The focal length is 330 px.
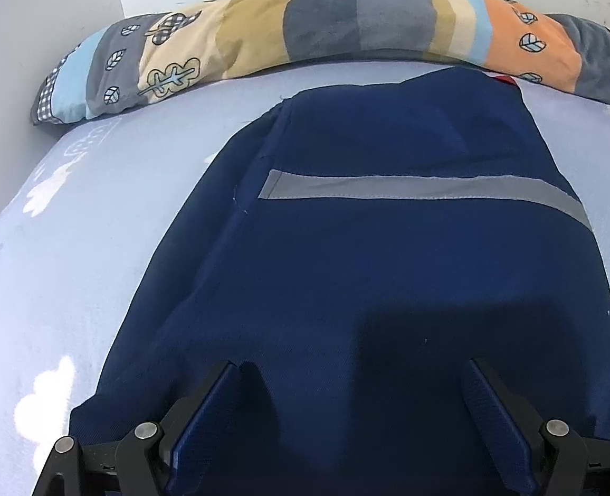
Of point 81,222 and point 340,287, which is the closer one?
point 340,287

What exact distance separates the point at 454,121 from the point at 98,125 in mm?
652

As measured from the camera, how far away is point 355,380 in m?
0.110

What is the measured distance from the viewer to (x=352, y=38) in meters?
0.419

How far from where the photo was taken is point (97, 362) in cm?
18.4

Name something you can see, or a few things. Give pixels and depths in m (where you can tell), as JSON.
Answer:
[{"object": "light blue bed sheet", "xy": [56, 258]}, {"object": "navy blue garment", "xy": [373, 283], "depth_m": 0.133}, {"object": "long patchwork pillow", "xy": [346, 30], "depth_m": 0.410}]

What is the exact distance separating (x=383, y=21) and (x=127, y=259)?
0.445 m

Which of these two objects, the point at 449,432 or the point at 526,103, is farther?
the point at 526,103

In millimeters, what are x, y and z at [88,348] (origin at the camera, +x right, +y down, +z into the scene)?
(-159, 68, 193)

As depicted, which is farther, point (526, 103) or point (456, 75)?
point (526, 103)

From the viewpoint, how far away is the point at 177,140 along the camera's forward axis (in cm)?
38.2

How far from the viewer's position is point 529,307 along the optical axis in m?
0.116

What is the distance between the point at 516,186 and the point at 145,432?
206 mm

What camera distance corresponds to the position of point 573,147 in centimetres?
25.8

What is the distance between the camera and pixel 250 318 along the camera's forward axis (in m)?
0.129

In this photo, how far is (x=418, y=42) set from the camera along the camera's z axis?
0.402 metres

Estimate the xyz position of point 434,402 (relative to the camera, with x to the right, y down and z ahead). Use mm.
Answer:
(44, 54, 100)

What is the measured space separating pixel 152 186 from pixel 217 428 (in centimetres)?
29.0
